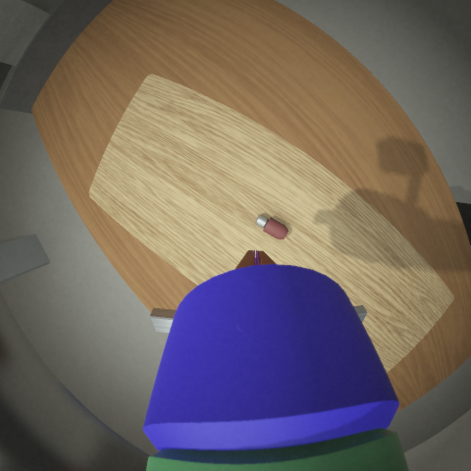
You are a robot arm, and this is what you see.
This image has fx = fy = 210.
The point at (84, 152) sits 36.5 cm from the gripper's fingertips.
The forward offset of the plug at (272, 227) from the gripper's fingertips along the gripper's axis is 11.2 cm.
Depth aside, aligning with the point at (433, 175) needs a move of 26.8 cm right and 5.5 cm up.
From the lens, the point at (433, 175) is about 21.1 cm away.
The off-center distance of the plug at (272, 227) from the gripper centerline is 2.8 cm right.
